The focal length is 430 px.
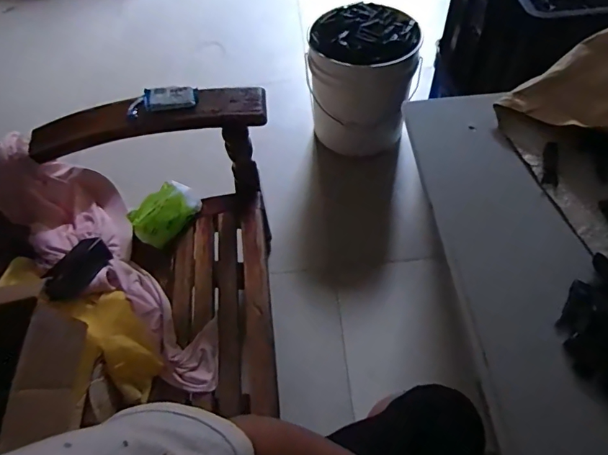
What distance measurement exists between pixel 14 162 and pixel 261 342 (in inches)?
20.66

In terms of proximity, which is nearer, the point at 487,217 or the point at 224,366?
the point at 487,217

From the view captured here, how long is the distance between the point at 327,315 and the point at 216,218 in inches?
14.04

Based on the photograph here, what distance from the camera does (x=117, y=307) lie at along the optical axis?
0.717m

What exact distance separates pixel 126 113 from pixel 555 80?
0.649 metres

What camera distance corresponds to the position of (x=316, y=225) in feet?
3.821

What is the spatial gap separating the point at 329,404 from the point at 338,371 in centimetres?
7.1

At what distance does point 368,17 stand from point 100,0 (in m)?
1.201

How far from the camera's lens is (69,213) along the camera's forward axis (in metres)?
0.865

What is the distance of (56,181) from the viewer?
819 millimetres

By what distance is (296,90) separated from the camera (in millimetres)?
1423

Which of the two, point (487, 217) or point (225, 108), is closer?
point (487, 217)

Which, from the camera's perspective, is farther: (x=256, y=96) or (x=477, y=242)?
(x=256, y=96)

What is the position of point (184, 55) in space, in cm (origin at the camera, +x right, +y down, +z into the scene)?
(-46.4, -67.2, 168.1)

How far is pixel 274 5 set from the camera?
1641mm

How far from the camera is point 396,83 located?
3.519ft

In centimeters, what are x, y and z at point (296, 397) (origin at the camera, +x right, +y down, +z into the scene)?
(-1.6, 36.5, 92.4)

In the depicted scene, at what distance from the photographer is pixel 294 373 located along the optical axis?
3.126 feet

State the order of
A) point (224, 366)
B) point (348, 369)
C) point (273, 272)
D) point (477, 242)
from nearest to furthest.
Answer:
point (477, 242) → point (224, 366) → point (348, 369) → point (273, 272)

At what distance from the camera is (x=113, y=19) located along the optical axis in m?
1.663

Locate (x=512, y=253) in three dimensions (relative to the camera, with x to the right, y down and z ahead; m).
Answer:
(0.253, 0.032, 0.523)

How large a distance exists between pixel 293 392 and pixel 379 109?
0.718 metres

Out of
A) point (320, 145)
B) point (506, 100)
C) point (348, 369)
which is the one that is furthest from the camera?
point (320, 145)
